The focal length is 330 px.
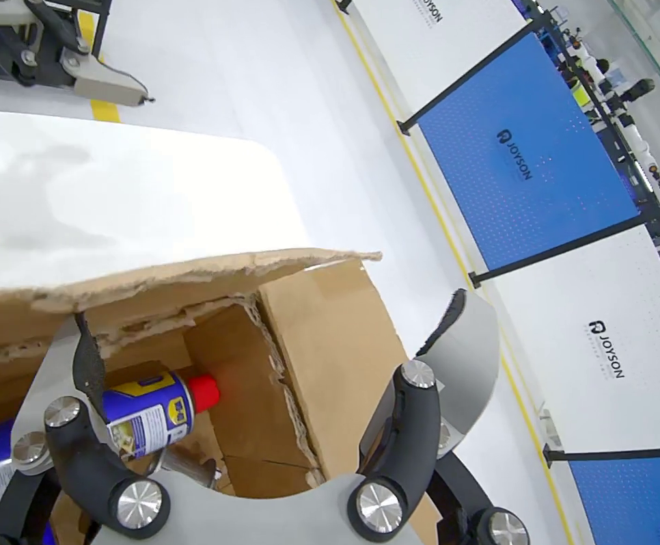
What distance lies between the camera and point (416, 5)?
279.2 centimetres

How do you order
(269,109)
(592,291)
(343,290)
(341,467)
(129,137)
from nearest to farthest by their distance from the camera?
(341,467) → (343,290) → (129,137) → (269,109) → (592,291)

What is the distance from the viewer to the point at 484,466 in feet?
6.254

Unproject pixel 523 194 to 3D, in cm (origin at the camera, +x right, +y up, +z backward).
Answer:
(133.3, 53.9, -254.1)

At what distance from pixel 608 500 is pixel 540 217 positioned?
2.018 m

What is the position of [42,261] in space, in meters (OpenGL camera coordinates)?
(-0.289, 0.011, -0.282)

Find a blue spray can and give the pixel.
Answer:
(150,412)

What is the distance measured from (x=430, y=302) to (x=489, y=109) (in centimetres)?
155.7

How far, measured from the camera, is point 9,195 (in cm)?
28.0

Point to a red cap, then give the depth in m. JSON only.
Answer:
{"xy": [204, 391], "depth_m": 0.313}

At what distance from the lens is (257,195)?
0.515m

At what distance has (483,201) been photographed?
2.703 m

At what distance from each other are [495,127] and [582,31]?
10.252 ft

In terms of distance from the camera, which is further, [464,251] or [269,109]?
[464,251]

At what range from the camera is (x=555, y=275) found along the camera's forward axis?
2.477m

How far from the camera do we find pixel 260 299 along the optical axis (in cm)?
25.3

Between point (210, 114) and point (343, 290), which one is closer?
point (343, 290)

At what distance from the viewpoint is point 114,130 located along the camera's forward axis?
383mm

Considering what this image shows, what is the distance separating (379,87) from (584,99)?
145.0 centimetres
